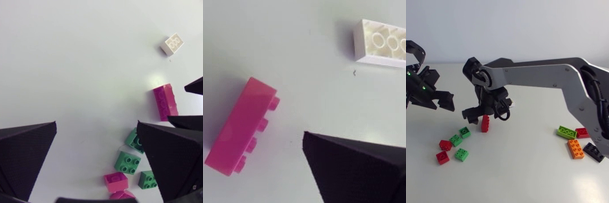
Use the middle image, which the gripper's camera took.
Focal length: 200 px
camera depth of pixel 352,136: 7 inches
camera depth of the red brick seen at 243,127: 5 inches
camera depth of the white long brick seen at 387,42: 6 inches
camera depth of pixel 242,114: 5 inches
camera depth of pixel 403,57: 6 inches
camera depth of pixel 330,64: 7 inches
